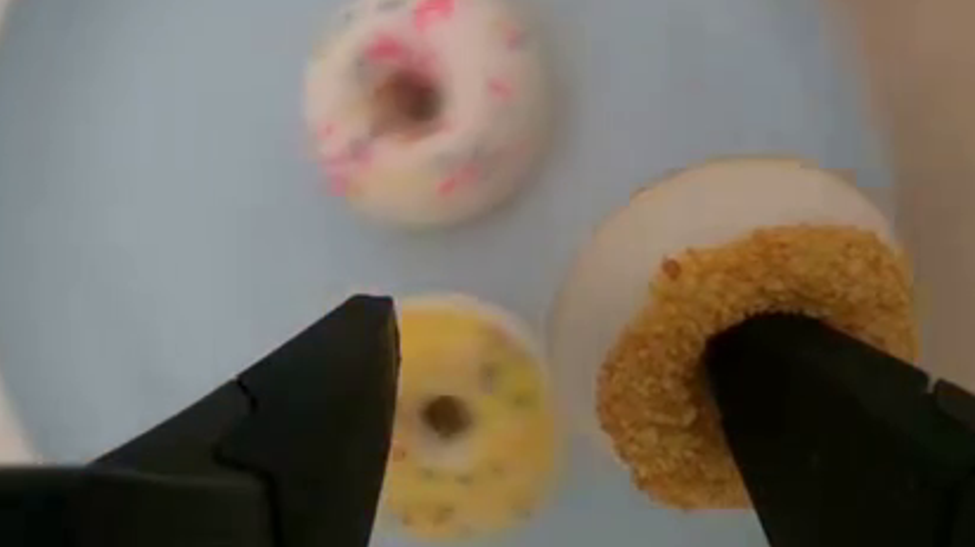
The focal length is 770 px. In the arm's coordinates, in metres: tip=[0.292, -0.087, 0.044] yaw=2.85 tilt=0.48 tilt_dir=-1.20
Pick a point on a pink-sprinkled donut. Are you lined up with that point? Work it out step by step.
Pink-sprinkled donut: at (408, 100)
Where the gripper would land: (553, 313)
Error right in the image ≈ -0.036 m
Error up in the image ≈ 0.035 m
Image right, in the arm's axes = (cos(yaw), sin(yaw)) = (cos(2.85), sin(2.85)) = (-0.958, 0.287)
Image up, in the arm's axes = (-sin(yaw), cos(yaw)) = (-0.287, -0.958)
Move = error right × image right + error up × image up = -0.036 × (-0.958, 0.287) + 0.035 × (-0.287, -0.958) = (0.024, -0.044) m
Goal = tip + move = (0.292, -0.087) + (0.024, -0.044) = (0.316, -0.131) m
Distance to move = √(0.024² + (-0.044)²) = 0.050 m
Lined up (within 0.02 m)? 0.050 ≥ 0.02, so no
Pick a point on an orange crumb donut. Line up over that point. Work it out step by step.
Orange crumb donut: at (668, 363)
Where the gripper would land: (553, 313)
Error right in the image ≈ 0.017 m
Error up in the image ≈ -0.004 m
Image right, in the arm's axes = (cos(yaw), sin(yaw)) = (cos(2.85), sin(2.85)) = (-0.958, 0.287)
Image up, in the arm's axes = (-sin(yaw), cos(yaw)) = (-0.287, -0.958)
Move = error right × image right + error up × image up = 0.017 × (-0.958, 0.287) + (-0.004) × (-0.287, -0.958) = (-0.015, 0.009) m
Goal = tip + move = (0.292, -0.087) + (-0.015, 0.009) = (0.277, -0.078) m
Distance to move = √((-0.015)² + 0.009²) = 0.017 m
Lined up before the move (within 0.02 m)? 0.017 < 0.02, so yes
